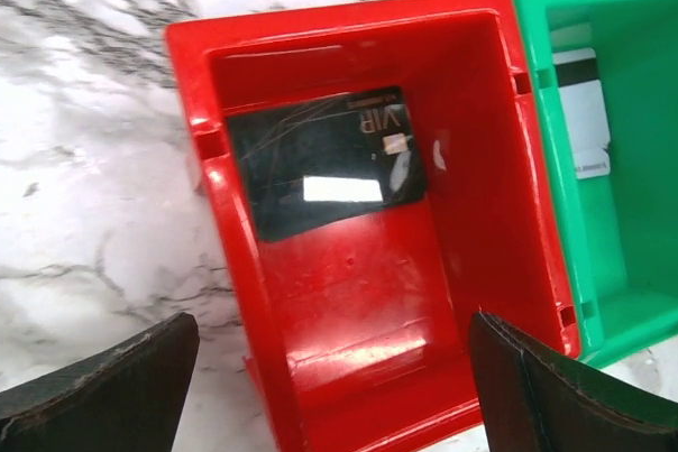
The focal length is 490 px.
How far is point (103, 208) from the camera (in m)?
0.200
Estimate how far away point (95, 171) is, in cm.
19.8
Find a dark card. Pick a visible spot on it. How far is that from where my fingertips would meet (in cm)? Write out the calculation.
Where the fingertips would meet: at (334, 324), depth ≈ 14.9 cm
Dark card: at (324, 150), depth ≈ 21.7 cm
Forward = object depth - fingertip depth = 21.7 - 14.9 = 6.8 cm
Right of the fingertips ≈ -0.8 cm
Down from the fingertips ≈ -6.9 cm
Total distance = √(forward² + right² + down²) = √(6.8² + (-0.8)² + (-6.9)²) = 9.7 cm
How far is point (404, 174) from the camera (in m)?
0.232
